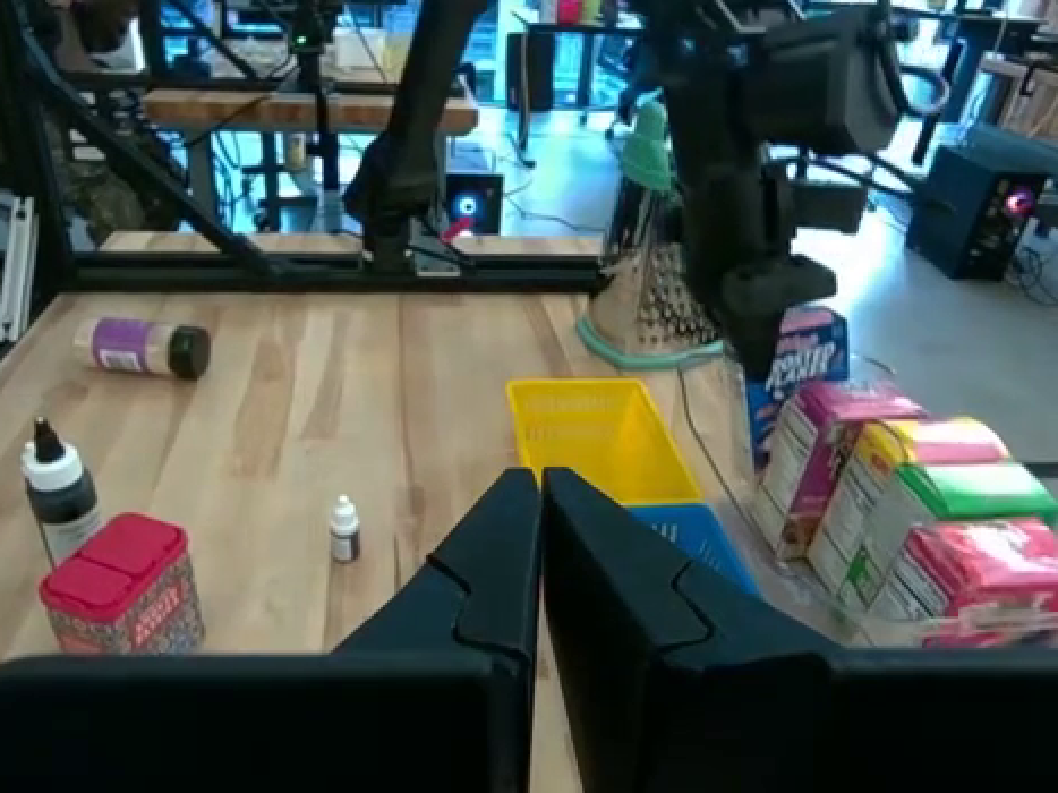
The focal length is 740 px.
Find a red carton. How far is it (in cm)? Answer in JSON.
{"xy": [121, 601], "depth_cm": 35.5}
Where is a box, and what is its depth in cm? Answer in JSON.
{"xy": [832, 408], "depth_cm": 45.2}
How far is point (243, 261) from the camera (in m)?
0.82
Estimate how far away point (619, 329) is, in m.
0.74
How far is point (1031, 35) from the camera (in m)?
3.39
